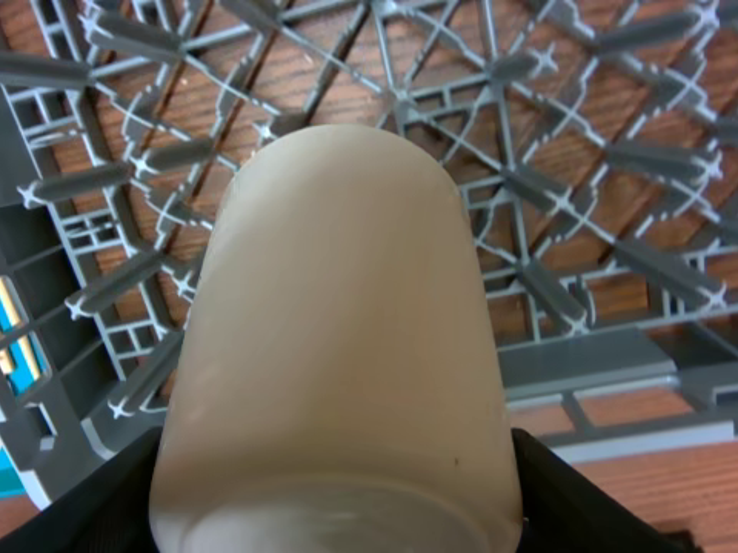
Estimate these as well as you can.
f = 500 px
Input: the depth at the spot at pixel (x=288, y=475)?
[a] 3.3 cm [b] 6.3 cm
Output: b
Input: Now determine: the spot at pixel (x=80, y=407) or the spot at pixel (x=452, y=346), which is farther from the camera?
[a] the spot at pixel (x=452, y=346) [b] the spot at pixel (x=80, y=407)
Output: b
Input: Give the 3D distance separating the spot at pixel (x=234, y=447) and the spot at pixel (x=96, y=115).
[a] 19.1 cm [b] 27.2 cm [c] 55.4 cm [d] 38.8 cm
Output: b
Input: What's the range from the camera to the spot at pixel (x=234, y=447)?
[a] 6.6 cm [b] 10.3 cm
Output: a
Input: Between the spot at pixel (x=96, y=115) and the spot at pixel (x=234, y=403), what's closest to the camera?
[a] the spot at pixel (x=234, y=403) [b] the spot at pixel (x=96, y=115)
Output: a
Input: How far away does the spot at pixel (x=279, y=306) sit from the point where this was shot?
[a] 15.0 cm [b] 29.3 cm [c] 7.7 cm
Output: c
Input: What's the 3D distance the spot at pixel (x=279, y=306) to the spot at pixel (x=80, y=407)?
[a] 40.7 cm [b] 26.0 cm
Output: b
